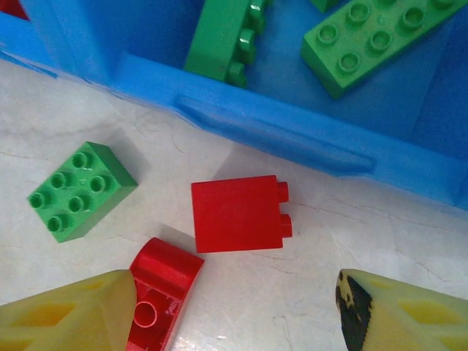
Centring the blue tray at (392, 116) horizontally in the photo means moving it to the left.
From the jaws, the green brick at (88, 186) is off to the left as seen in the photo.
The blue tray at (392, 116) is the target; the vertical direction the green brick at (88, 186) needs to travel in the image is up.
